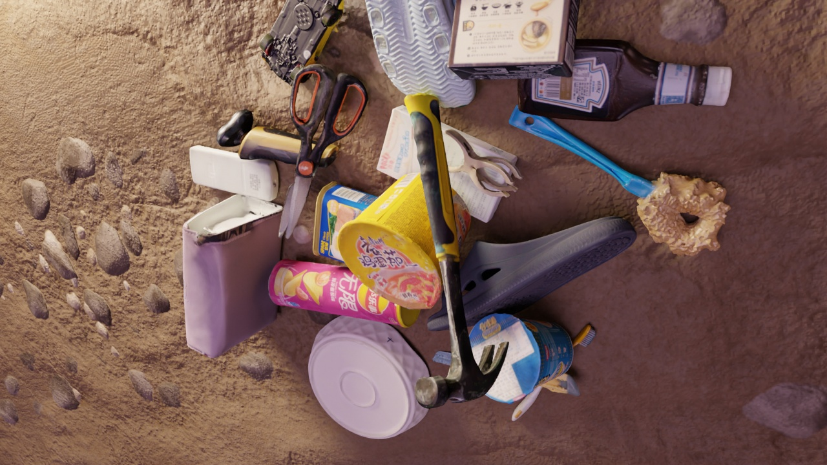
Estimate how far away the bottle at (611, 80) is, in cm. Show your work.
Opposite edges: (517, 80), (731, 80)
True size parallel to the image plane: about 21.1 cm
Size in the image = 731 - 517 = 214 px
Focal length: about 590 px
Depth = focal length * true size / size in the image = 590 * 21.1 / 214 = 58.2 cm
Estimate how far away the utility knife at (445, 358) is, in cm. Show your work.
Opposite edges: (433, 359), (578, 386)
True size parallel to the image plane: about 19.6 cm
Size in the image = sqrt((578 - 433)^2 + (386 - 359)^2) = 147 px
Depth = focal length * true size / size in the image = 590 * 19.6 / 147 = 78.7 cm
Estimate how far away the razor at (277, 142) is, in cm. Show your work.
Opposite edges: (223, 126), (326, 166)
True size parallel to the image plane: about 14.8 cm
Size in the image = sqrt((326 - 223)^2 + (166 - 126)^2) = 110 px
Depth = focal length * true size / size in the image = 590 * 14.8 / 110 = 79.4 cm
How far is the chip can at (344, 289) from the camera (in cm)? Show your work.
Opposite edges: (267, 284), (420, 311)
True size parallel to the image plane: about 21.4 cm
Size in the image = sqrt((420 - 267)^2 + (311 - 284)^2) = 155 px
Depth = focal length * true size / size in the image = 590 * 21.4 / 155 = 81.5 cm
